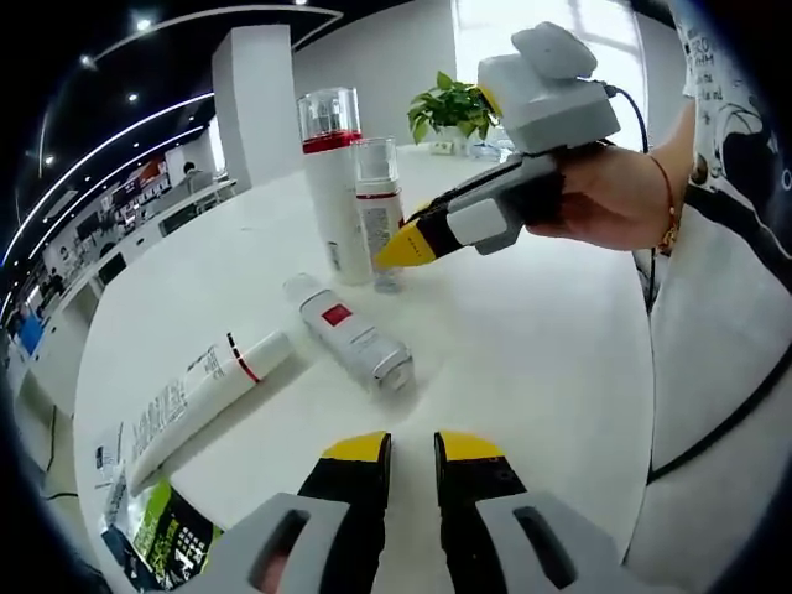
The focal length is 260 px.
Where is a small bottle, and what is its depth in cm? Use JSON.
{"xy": [352, 332], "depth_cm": 14.2}
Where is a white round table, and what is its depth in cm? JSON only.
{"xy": [545, 359], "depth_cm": 15.2}
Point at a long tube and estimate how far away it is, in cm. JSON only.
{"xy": [204, 394], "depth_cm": 11.6}
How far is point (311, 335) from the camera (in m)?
0.18
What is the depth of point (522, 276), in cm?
22.3
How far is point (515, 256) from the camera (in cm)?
25.0
